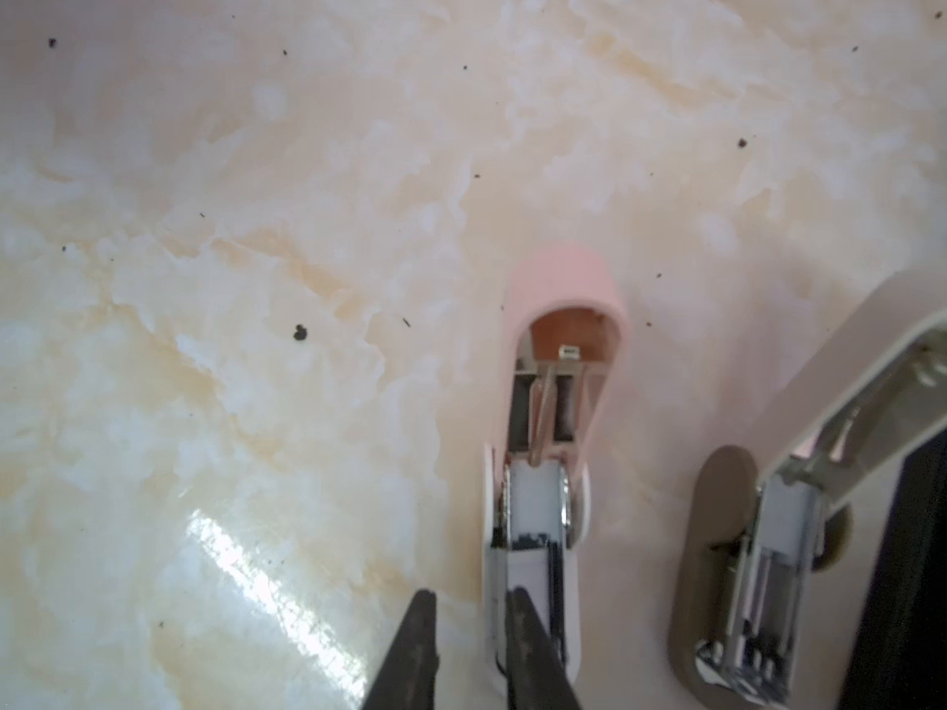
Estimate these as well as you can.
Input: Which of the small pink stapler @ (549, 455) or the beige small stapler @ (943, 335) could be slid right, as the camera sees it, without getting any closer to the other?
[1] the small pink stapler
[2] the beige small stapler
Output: [2]
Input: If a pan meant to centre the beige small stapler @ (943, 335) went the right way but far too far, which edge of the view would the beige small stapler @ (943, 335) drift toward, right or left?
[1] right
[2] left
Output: [2]
